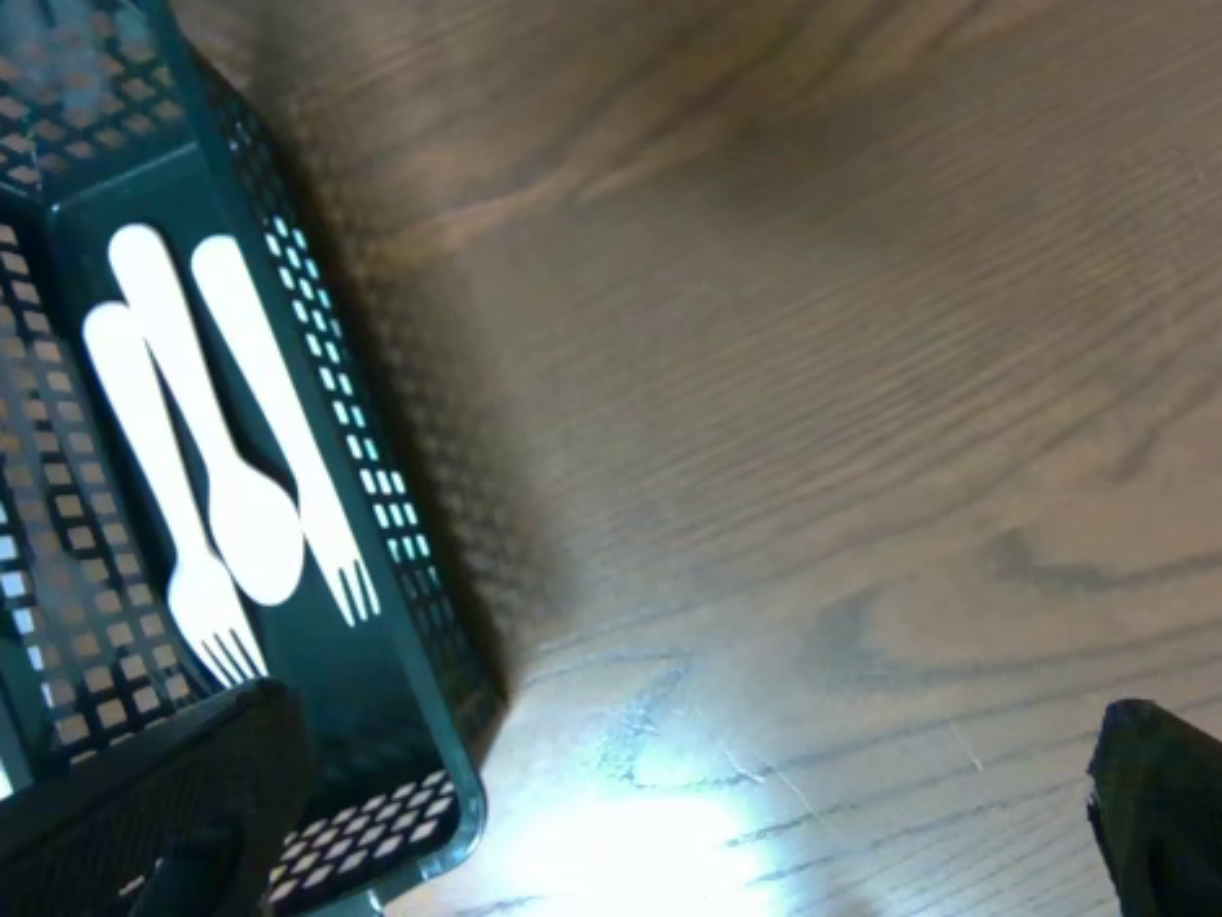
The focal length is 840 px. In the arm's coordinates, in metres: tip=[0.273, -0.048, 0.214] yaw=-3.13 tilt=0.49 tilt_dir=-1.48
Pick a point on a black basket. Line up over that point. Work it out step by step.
Black basket: at (66, 130)
Going straight down, the gripper lands at: (722, 576)
Offset right in the picture ≈ -0.238 m
Offset up in the picture ≈ 0.163 m
Picture right, in the arm's axes = (cos(yaw), sin(yaw)) = (cos(-3.13), sin(-3.13)) = (-1.000, -0.012)
Picture up, in the arm's axes = (-sin(yaw), cos(yaw)) = (0.012, -1.000)
Move = offset right × picture right + offset up × picture up = -0.238 × (-1.000, -0.012) + 0.163 × (0.012, -1.000) = (0.240, -0.160) m
New position = tip + move = (0.273, -0.048) + (0.240, -0.160) = (0.513, -0.208) m
Distance to move = √(0.240² + (-0.160)²) = 0.288 m
Lined up already (within 0.02 m)? 0.288 ≥ 0.02, so no
